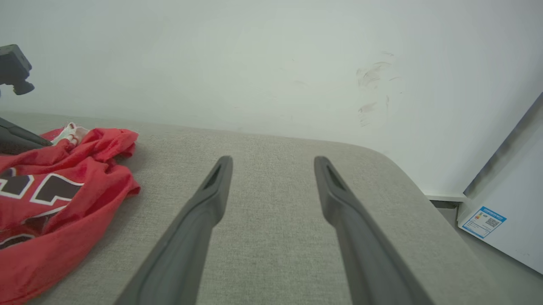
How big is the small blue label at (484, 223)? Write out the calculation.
True size ≈ 8.3 cm
Opposite edges: (475, 213), (492, 231)
Size in pixels = √((492 − 475)² + (231 − 213)²) = 25 px
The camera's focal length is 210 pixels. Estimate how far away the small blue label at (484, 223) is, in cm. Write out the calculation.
Depth = focal length × true size ÷ size in pixels = 210 × 8.3 ÷ 25 = 69.7 cm
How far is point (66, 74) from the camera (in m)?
0.512
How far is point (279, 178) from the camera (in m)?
0.294
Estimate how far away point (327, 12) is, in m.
0.463
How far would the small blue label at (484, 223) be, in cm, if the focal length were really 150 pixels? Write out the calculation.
Depth = focal length × true size ÷ size in pixels = 150 × 8.3 ÷ 25 = 49.8 cm
